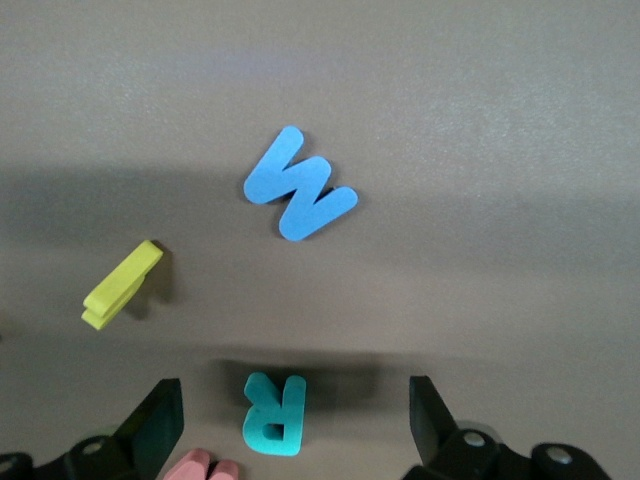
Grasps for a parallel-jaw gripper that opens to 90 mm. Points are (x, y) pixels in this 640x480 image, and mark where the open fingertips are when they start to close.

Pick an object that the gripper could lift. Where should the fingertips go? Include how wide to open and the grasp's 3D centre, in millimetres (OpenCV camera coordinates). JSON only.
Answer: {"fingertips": [[246, 233], [349, 141]], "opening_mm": 54, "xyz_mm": [-10, -21, 151]}

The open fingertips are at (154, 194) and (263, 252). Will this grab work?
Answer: No

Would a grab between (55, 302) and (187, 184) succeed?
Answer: No

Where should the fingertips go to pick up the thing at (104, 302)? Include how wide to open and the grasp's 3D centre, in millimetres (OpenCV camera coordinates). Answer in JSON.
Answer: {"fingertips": [[97, 258], [163, 304]], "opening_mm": 31, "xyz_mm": [-76, 16, 153]}

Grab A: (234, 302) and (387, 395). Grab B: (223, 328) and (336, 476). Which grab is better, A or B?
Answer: B

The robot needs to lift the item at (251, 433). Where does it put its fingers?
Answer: [[221, 407], [329, 412]]

